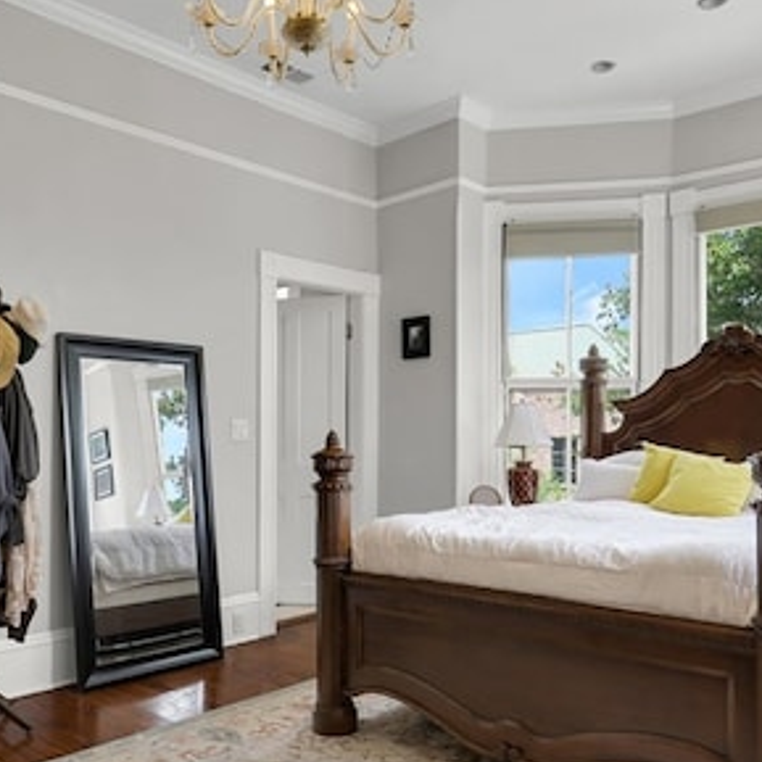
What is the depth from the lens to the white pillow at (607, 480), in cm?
417.2
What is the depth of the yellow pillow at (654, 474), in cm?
387.9
